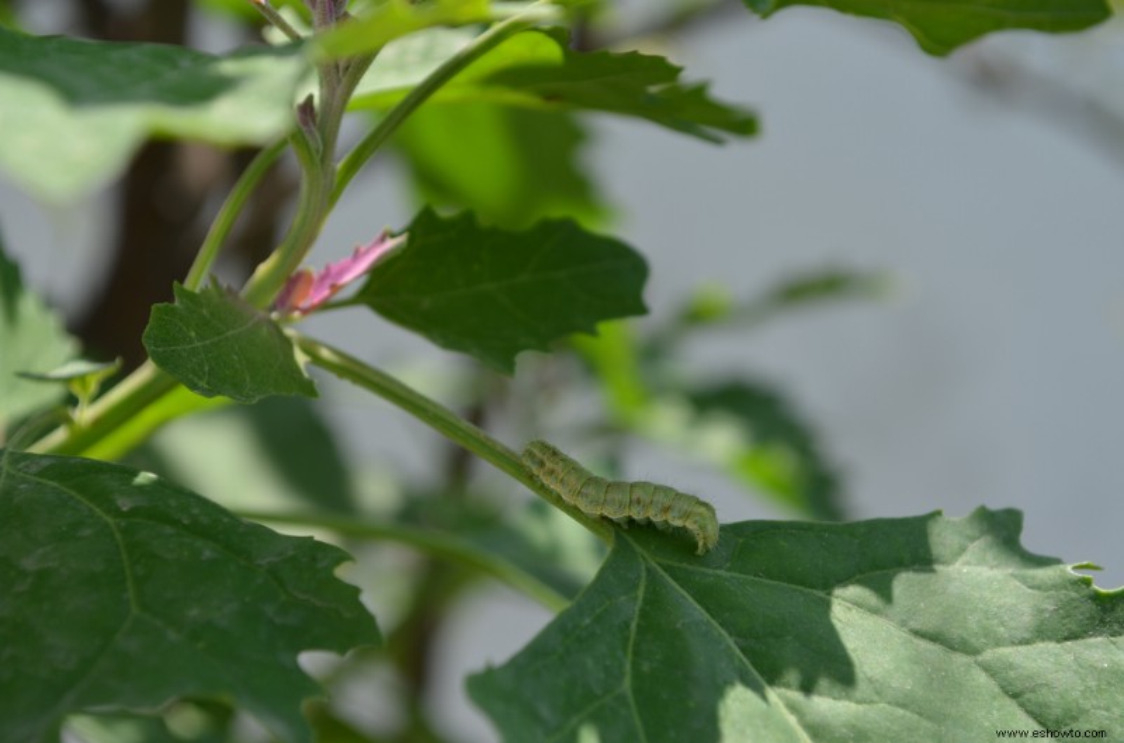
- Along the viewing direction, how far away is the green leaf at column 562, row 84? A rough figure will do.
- 298 millimetres
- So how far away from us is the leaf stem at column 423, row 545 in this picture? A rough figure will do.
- 348 millimetres
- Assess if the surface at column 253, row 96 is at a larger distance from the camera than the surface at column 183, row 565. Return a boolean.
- false
